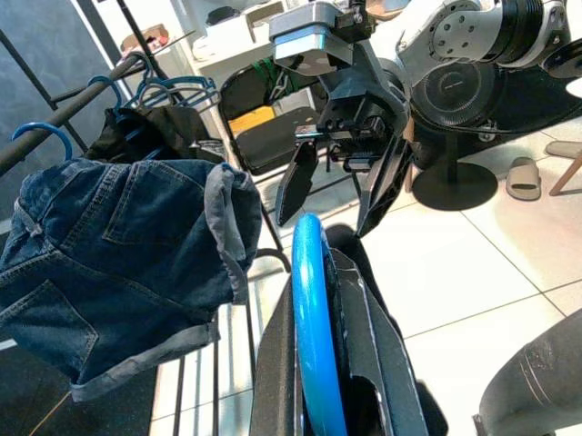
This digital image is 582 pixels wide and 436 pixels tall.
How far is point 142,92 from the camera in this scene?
0.87 meters

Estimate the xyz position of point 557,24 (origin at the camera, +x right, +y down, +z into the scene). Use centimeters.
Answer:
(21.3, -15.5, 30.0)

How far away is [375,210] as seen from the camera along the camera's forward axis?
247 millimetres

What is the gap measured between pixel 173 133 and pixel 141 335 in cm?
37.6

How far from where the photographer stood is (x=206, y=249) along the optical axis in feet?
1.76

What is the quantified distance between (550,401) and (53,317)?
1.858ft

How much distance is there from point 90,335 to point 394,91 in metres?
0.43

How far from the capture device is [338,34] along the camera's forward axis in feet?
0.72

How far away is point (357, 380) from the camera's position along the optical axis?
67 millimetres

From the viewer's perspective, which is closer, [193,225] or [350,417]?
[350,417]

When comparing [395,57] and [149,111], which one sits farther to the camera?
[149,111]

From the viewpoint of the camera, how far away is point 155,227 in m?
0.48

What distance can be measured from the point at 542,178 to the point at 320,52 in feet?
5.01

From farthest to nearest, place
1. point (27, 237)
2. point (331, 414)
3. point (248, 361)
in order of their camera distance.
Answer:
point (248, 361), point (27, 237), point (331, 414)

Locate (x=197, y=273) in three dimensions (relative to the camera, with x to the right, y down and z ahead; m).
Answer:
(-0.139, 0.083, 0.529)

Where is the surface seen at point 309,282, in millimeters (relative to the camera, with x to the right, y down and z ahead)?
(3, 13, 71)

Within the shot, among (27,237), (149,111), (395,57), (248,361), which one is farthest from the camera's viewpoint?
(248,361)

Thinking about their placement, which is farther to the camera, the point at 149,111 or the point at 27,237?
the point at 149,111

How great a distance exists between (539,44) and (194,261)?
1.510 ft

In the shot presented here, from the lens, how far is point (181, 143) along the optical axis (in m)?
0.70

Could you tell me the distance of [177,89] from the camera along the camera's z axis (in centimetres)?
90.5

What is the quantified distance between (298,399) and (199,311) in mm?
501

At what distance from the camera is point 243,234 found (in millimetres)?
577
